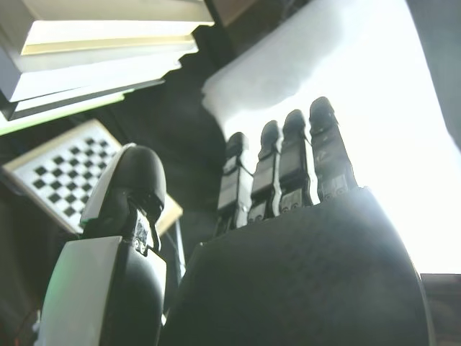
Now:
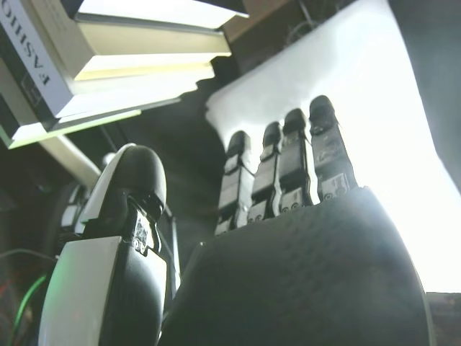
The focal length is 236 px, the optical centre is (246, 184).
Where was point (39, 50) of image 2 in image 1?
out of view
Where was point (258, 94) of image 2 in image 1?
[256, 77]
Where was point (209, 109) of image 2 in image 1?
[206, 96]
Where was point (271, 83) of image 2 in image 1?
[270, 64]
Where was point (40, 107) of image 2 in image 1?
out of view
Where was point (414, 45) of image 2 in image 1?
[422, 13]
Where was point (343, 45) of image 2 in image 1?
[344, 17]
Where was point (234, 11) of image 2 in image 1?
out of view
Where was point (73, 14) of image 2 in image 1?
out of view
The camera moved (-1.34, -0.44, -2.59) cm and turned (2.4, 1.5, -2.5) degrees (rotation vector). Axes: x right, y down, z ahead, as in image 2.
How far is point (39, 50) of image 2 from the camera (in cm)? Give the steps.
Same point in image 1: out of view, so can't triangulate
Depth by eye ≈ 14.8 cm
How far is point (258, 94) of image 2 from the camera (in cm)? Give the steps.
Same point in image 1: (256, 77)
Lens distortion: small
Without the rotation = (256, 77) rotated by (-2.4, -1.5, 2.5) degrees = (254, 89)
Disparity in y = 89 - 94 = -5 px, too small to triangulate
Depth by eye ≈ 77.3 cm
